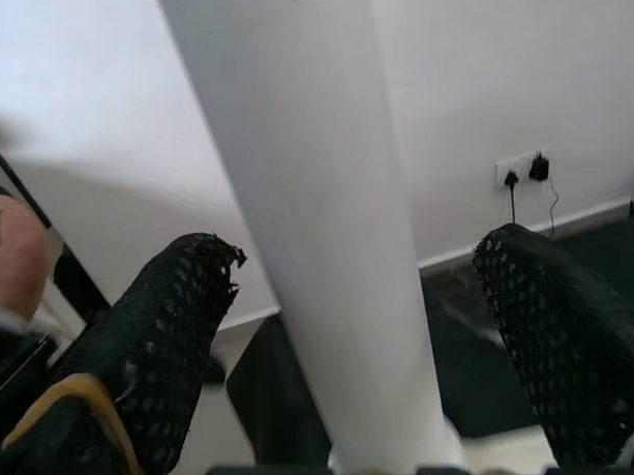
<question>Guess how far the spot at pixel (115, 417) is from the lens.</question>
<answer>Approximately 6.1 cm.</answer>
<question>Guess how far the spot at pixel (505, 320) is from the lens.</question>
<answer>Approximately 8.7 cm.</answer>
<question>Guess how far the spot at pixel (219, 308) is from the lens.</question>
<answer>Approximately 9.1 cm.</answer>
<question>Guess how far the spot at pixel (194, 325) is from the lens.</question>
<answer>Approximately 7.9 cm.</answer>
